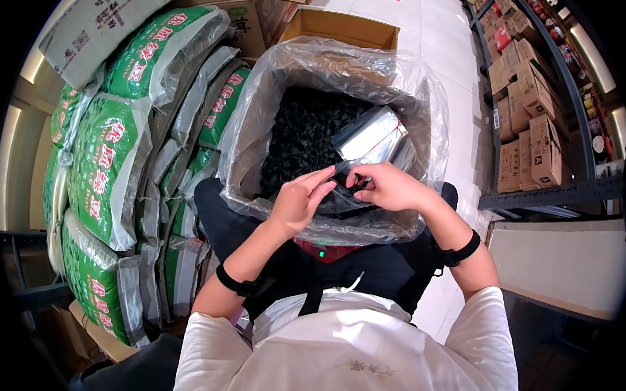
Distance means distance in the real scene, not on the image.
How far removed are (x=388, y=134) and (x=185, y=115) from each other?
2.133ft

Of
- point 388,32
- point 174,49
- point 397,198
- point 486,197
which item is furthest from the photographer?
point 486,197

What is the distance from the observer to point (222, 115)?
27.20 inches

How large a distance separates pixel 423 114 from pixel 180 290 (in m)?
1.096

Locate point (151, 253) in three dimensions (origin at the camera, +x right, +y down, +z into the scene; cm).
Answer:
(-52.8, 18.7, 51.7)

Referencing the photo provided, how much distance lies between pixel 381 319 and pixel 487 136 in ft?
4.752

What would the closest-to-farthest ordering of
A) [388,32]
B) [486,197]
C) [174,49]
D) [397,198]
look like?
[397,198] < [174,49] < [388,32] < [486,197]

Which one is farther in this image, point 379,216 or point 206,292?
point 379,216

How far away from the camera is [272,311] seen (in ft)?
1.343

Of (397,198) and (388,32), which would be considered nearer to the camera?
(397,198)

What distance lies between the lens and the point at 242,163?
20.15 inches

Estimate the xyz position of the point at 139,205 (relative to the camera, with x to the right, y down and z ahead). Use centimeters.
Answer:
(-51.6, 3.1, 46.9)

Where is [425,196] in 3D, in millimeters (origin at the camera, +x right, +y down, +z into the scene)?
(167, 2, 283)

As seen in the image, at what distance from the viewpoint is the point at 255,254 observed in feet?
1.054

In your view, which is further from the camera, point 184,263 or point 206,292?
point 184,263

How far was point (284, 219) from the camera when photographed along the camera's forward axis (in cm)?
32.3

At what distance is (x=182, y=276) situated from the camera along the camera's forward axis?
0.717 metres

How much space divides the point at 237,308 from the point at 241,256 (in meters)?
0.110

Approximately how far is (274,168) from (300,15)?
2.131ft

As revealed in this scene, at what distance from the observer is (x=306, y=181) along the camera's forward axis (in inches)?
12.96

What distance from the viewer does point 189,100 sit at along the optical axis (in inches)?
21.14

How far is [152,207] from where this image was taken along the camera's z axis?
51.7 centimetres

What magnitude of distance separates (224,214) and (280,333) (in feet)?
1.012
